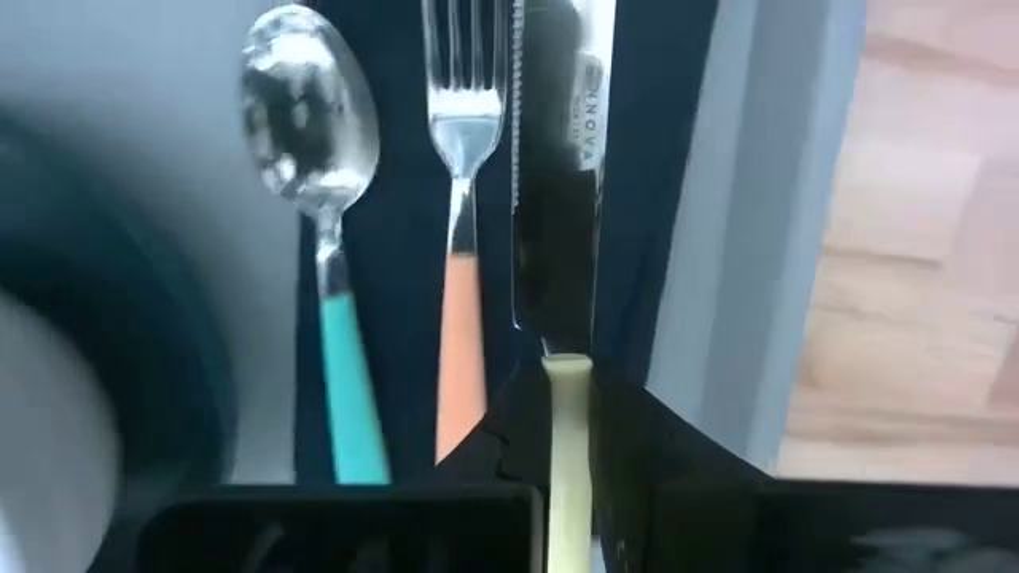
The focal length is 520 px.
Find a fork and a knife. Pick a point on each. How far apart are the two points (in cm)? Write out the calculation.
Fork: at (468, 93), depth ≈ 16.0 cm
Knife: at (564, 38), depth ≈ 9.0 cm
Gap in the image plane ≈ 2.8 cm
Depth gap = 16.0 − 9.0 = 7.0 cm
Distance = √(gap in the image plane² + depth gap²) = √(2.8² + 7.0²) = 7.5 cm
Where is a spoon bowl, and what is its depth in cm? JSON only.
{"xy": [309, 109], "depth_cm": 15.5}
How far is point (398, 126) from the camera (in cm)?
16.5
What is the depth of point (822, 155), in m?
0.149
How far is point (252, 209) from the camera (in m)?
0.182
